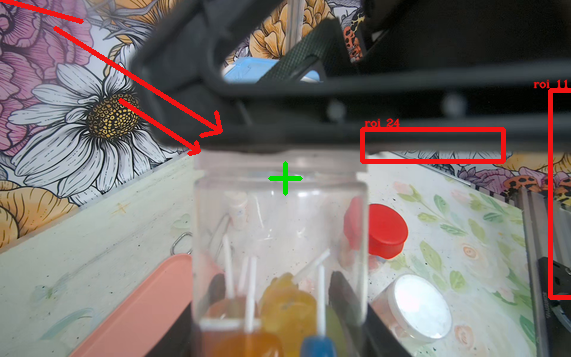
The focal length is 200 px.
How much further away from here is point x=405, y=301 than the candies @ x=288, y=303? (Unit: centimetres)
13.7 centimetres
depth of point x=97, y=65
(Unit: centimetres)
36.9 centimetres
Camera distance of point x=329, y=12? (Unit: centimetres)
60.4 centimetres
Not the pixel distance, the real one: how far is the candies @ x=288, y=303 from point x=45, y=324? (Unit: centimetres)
42.1 centimetres
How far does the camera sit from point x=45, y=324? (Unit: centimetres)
27.8 centimetres
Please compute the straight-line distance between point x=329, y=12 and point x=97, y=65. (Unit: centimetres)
60.4 centimetres
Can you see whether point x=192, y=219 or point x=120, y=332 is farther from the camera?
point x=192, y=219
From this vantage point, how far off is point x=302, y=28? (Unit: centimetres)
67.7 centimetres
